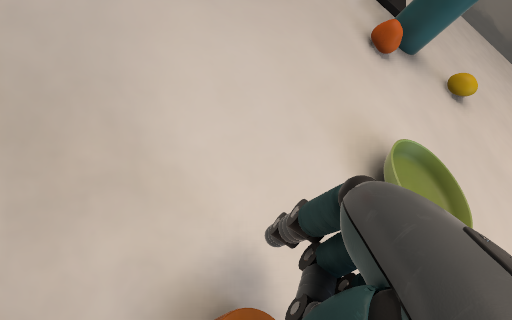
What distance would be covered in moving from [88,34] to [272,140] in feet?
0.508

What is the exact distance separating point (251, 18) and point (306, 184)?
19.5 cm

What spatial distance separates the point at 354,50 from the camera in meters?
0.506

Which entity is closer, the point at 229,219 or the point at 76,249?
the point at 76,249

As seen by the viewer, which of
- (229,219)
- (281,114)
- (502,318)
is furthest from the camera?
(281,114)

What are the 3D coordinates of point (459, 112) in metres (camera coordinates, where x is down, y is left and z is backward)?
(-0.075, -0.323, -0.610)

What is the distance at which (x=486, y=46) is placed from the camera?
100.7 cm

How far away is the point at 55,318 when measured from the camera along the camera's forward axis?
168mm

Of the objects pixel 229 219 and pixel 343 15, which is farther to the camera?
pixel 343 15

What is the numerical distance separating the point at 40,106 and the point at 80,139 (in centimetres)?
2.8

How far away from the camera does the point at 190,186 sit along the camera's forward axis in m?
0.245

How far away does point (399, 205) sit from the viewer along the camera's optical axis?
0.113 metres

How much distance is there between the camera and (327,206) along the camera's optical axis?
0.151 meters

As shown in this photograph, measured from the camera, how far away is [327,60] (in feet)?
1.466

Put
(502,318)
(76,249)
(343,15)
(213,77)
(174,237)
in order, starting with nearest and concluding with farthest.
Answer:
(502,318), (76,249), (174,237), (213,77), (343,15)

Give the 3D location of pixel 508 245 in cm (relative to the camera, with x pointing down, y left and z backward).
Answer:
(10.1, -30.0, -45.6)

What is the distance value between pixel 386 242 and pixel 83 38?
24.2cm

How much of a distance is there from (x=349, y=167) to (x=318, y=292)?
208 mm

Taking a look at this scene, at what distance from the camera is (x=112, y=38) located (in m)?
0.274

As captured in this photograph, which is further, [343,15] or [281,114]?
[343,15]

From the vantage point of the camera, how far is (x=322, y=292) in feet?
0.536

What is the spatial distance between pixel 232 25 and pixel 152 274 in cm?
25.8

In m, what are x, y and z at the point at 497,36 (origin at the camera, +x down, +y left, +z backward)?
(-0.378, -0.739, -1.177)
